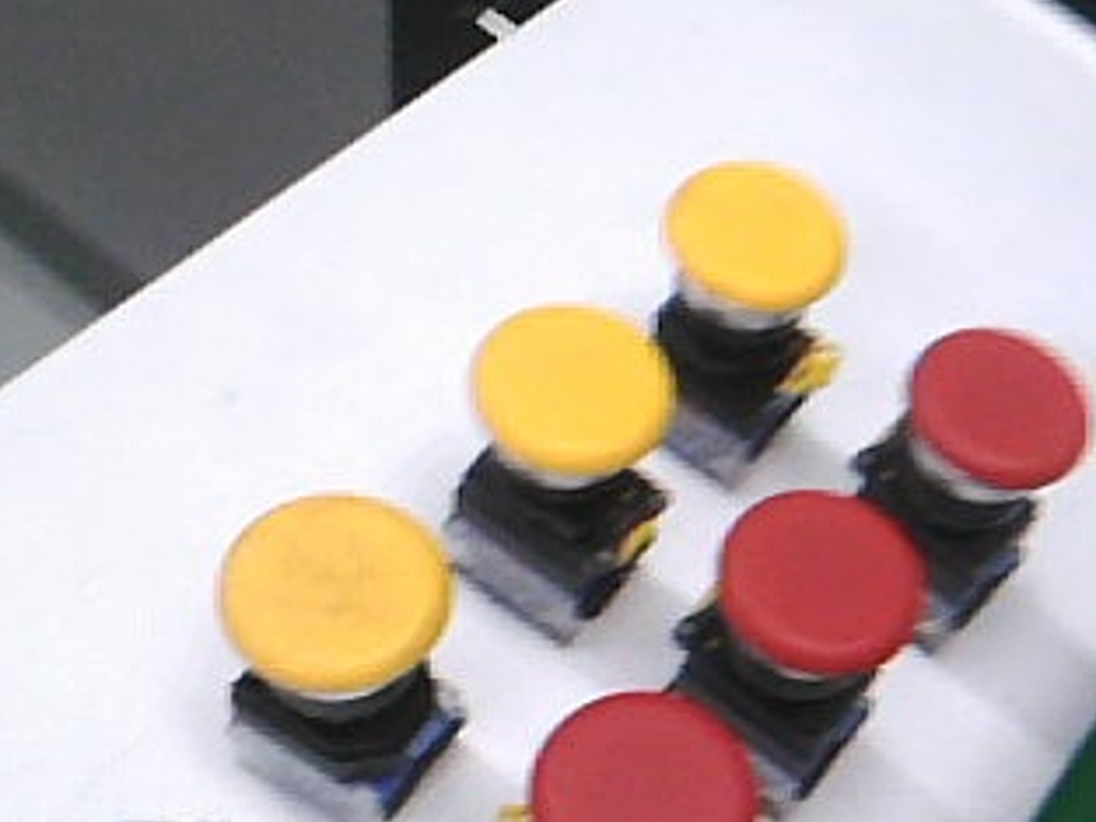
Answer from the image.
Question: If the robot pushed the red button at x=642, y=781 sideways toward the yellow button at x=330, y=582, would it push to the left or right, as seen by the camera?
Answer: left

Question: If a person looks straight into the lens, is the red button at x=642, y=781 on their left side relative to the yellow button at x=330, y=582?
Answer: yes

